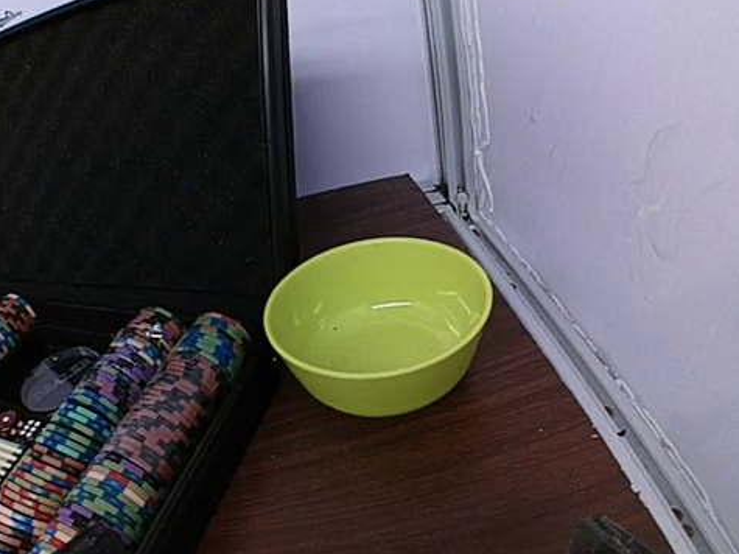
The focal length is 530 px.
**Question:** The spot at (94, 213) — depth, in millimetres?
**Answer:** Approximately 320 mm.

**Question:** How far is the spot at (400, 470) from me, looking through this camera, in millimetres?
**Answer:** Depth: 233 mm.

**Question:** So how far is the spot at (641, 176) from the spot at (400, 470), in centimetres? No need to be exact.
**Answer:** About 19 cm, straight-line.

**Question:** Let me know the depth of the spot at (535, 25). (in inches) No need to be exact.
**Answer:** I'd estimate 13 in.

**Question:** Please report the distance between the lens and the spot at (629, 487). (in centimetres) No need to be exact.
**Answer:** Close to 20 cm.

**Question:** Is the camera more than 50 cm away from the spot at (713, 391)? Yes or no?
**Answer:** no

